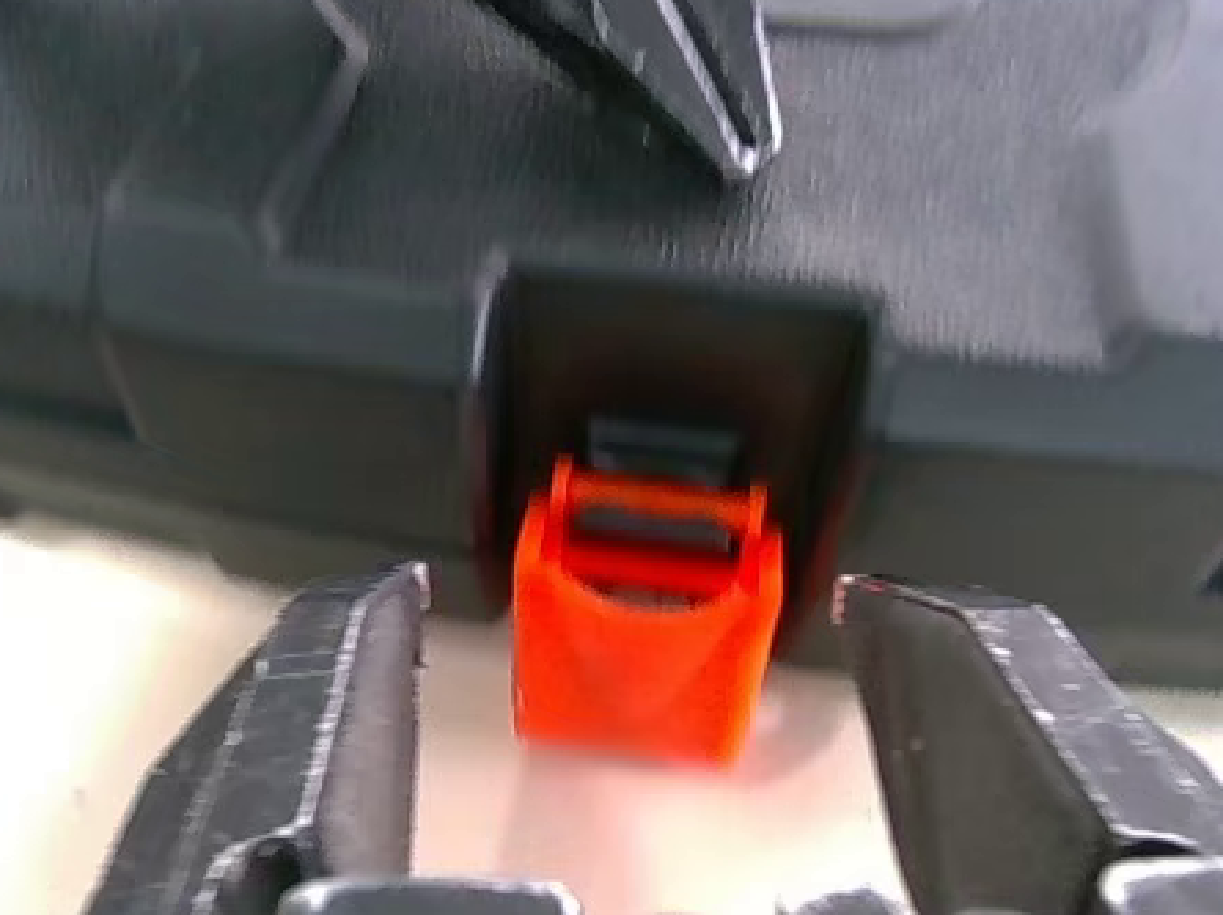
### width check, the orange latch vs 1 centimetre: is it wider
Yes.

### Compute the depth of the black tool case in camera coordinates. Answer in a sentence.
The camera is 10.3 centimetres from the black tool case.

